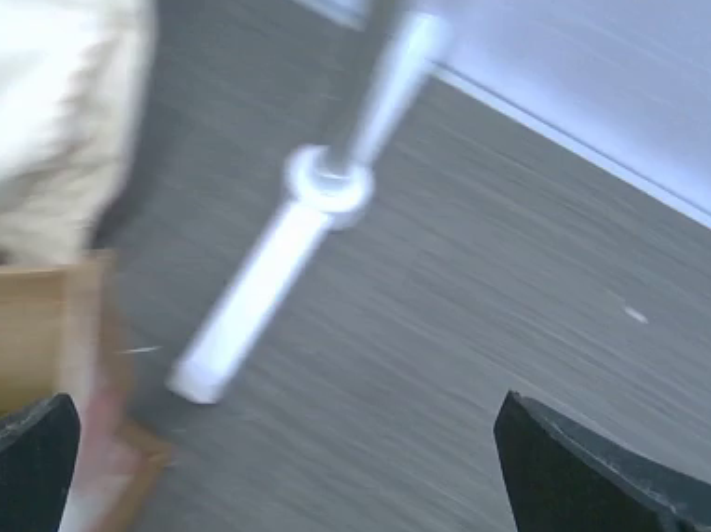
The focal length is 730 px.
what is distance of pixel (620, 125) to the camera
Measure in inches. 23.6 inches
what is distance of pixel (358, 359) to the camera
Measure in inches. 19.3 inches
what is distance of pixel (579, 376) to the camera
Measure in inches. 20.4 inches
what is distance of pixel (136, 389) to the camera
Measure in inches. 17.9 inches
